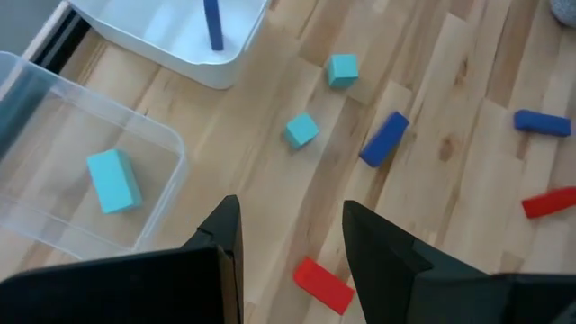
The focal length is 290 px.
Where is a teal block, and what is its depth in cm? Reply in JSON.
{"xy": [109, 163], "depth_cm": 29.5}
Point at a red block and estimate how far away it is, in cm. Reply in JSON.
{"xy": [322, 284], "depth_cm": 31.3}
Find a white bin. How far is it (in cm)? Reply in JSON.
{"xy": [158, 27], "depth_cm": 35.8}
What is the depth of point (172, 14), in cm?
36.3
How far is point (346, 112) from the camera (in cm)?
38.0
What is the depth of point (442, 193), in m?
0.380
